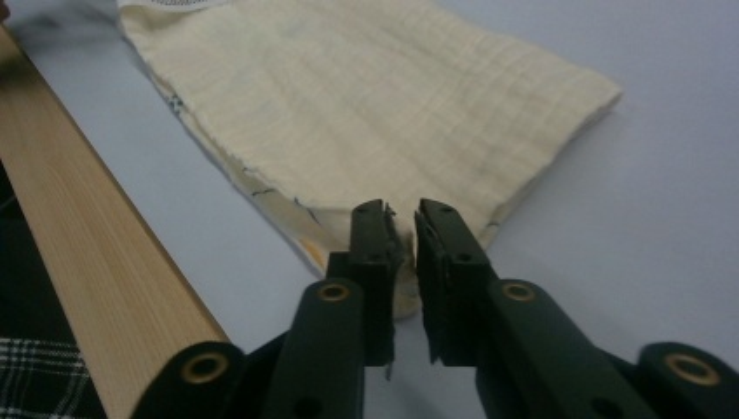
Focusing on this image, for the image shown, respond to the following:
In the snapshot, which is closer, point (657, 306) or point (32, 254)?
point (657, 306)

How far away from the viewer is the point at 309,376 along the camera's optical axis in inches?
2.00

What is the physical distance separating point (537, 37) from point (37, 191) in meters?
0.291

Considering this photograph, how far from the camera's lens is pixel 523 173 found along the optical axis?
146 mm

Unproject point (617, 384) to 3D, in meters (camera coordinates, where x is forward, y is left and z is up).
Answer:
(0.048, -0.031, -0.022)

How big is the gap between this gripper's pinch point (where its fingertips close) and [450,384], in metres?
0.057

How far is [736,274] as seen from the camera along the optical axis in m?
0.131

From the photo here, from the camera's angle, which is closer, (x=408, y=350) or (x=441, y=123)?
(x=408, y=350)

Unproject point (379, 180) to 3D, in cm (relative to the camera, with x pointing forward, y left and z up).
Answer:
(16.1, -0.4, 1.2)

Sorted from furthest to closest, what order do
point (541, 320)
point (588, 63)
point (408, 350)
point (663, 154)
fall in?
point (588, 63), point (663, 154), point (408, 350), point (541, 320)

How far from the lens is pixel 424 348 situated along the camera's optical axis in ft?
0.431

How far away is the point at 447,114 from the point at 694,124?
0.111 metres

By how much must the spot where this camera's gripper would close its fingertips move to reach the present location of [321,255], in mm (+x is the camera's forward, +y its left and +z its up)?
(29, 26, -11)

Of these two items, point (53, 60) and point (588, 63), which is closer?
point (588, 63)

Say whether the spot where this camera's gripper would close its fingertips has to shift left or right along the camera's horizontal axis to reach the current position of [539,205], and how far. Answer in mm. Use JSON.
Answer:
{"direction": "right", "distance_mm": 58}

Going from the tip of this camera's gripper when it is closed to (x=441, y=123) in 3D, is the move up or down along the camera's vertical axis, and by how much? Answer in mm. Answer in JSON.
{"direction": "up", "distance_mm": 46}

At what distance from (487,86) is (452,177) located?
5.2cm

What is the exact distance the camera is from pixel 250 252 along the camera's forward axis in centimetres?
15.5

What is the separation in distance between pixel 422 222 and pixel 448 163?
75 mm

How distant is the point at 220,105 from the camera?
200 millimetres

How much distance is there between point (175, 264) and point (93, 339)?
42 millimetres

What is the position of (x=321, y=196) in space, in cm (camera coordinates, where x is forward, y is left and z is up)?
(15.2, 1.9, 0.5)

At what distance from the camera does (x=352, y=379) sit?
2.00 inches

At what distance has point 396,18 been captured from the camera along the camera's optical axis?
0.215 m

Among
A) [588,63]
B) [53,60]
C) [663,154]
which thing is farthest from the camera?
[53,60]

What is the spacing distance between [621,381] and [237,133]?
0.582 ft

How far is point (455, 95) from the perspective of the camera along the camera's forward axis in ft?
0.587
